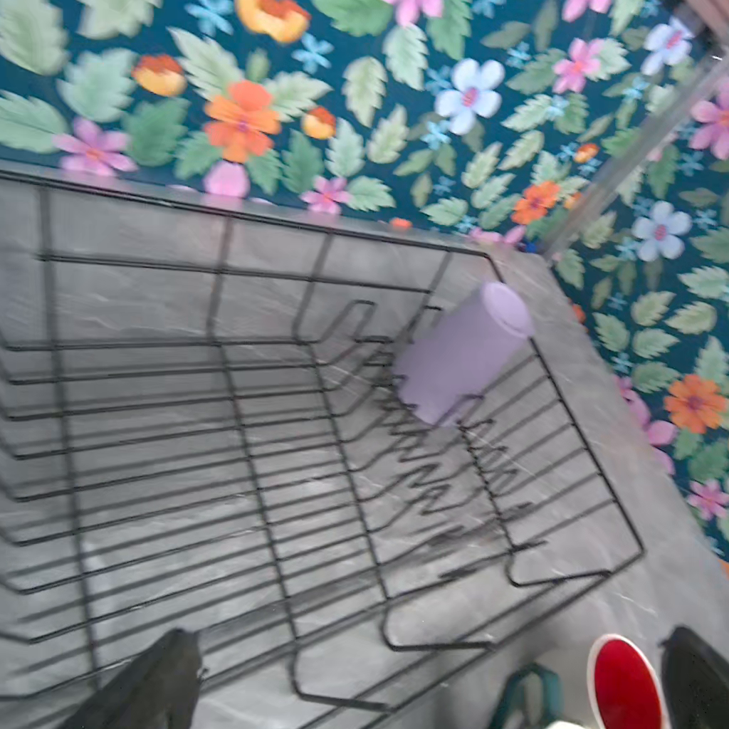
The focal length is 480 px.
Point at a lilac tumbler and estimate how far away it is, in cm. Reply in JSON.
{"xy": [449, 365], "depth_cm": 43.7}
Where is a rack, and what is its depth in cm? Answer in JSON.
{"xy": [179, 460], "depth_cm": 35.8}
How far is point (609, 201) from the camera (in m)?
0.835
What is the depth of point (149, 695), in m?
0.078
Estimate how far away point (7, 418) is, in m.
0.311
